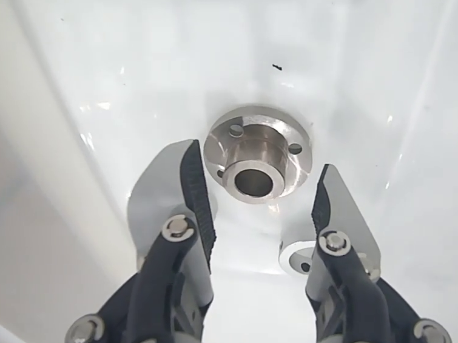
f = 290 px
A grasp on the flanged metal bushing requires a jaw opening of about 2.1 inches.
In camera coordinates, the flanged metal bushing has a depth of 5.1 inches.
